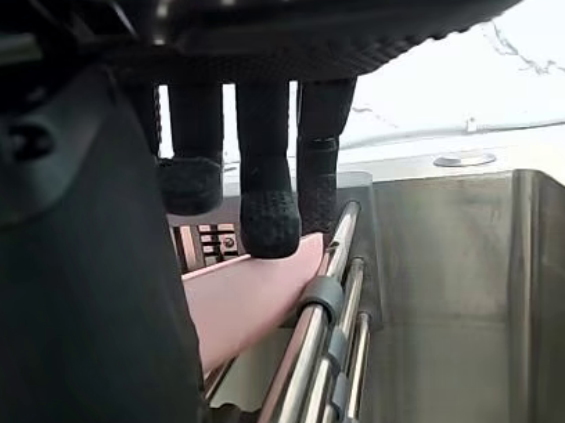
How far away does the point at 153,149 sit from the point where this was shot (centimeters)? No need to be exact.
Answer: Approx. 12cm
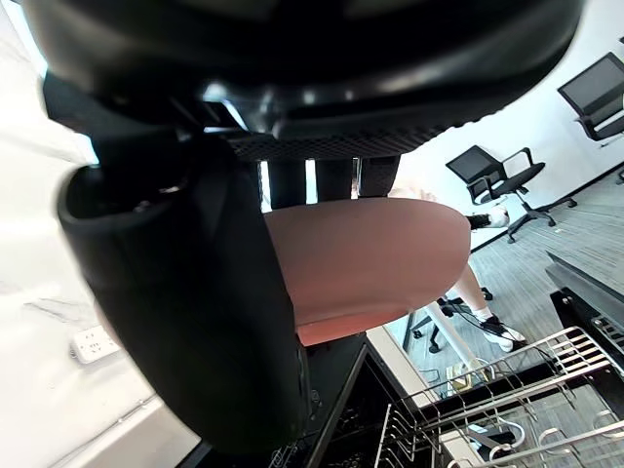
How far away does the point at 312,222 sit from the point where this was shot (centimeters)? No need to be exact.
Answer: Approx. 10cm
